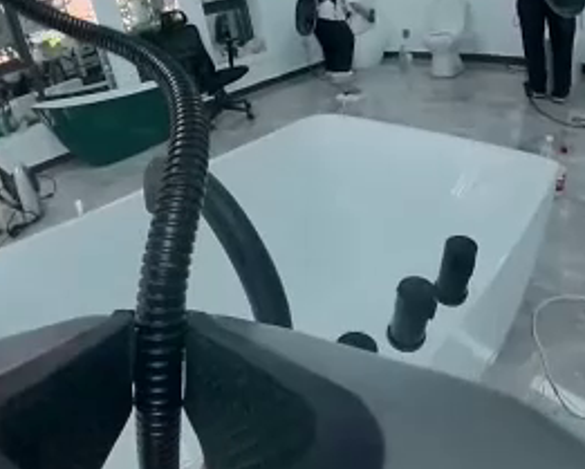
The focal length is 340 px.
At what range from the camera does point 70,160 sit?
8.822 feet

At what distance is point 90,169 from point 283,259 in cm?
221.8

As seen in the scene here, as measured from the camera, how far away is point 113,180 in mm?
2256

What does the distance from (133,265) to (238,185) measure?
0.379 metres

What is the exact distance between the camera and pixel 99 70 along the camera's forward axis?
2656mm

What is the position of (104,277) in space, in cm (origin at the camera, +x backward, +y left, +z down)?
(-79.5, 47.0, 13.1)

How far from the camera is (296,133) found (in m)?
1.093

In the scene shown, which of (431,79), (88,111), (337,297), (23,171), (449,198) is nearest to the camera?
(449,198)

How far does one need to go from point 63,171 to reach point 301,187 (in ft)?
8.110

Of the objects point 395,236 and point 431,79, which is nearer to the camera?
point 395,236

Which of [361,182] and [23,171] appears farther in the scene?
[23,171]

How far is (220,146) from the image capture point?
2.522 meters

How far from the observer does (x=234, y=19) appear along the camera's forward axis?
11.170 feet

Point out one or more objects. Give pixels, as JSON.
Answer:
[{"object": "hose", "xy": [164, 245]}]

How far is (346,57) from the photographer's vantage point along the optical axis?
363.5cm

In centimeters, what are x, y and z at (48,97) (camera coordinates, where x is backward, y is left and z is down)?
(-243.8, 226.2, -125.3)

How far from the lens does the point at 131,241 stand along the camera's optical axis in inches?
32.38

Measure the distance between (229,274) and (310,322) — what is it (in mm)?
279
